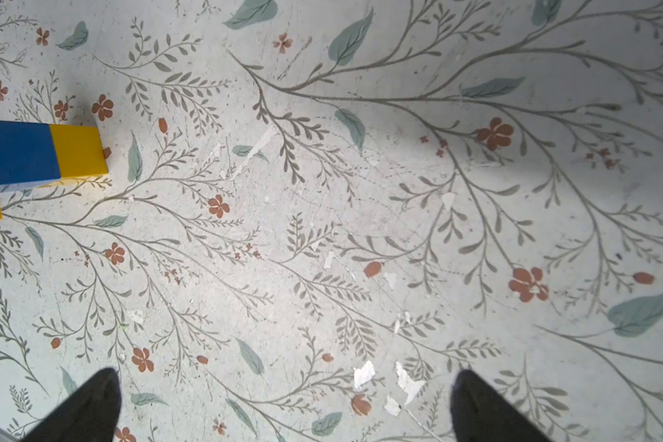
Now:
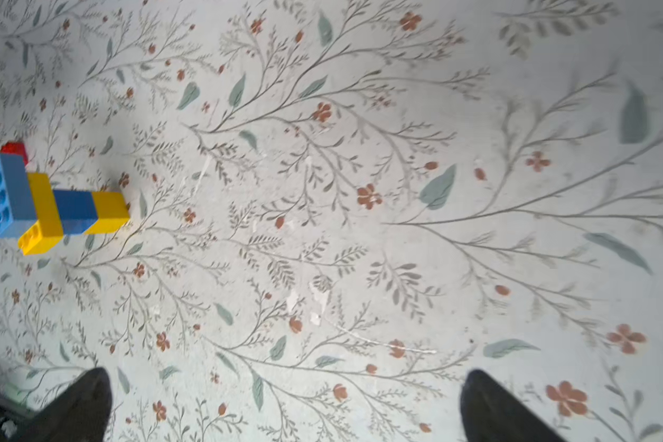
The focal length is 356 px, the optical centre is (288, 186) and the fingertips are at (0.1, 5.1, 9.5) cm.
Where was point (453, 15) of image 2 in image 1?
out of view
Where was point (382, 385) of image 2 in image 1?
out of view
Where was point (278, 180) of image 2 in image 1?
[388, 209]
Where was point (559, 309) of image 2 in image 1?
out of view
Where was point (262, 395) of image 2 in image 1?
out of view
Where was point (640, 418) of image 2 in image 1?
out of view
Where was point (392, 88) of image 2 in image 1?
[629, 142]
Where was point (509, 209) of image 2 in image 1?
out of view
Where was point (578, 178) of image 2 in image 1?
out of view
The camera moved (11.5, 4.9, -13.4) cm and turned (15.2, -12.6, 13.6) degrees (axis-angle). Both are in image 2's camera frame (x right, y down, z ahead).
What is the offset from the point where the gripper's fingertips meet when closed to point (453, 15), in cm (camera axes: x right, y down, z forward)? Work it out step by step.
Same point in image 1: out of view, so can't triangulate
Depth ≈ 25.4 cm
Right of the camera ≈ 11.8 cm
Down from the camera ≈ -11.4 cm
From the fingertips = (right, down, depth) - fingertips = (11.8, -11.4, 25.4) - (0.1, 5.1, 9.5) = (11.7, -16.5, 15.9) cm
Between the fingers? no
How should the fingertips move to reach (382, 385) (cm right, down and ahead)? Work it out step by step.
Same point in image 1: out of view, so can't triangulate
Depth ≈ 26.2 cm
Right of the camera ≈ 6.9 cm
Down from the camera ≈ 13.7 cm
From the fingertips = (right, down, depth) - fingertips = (6.9, 13.7, 26.2) - (0.1, 5.1, 9.5) = (6.8, 8.6, 16.7) cm
Between the fingers? no
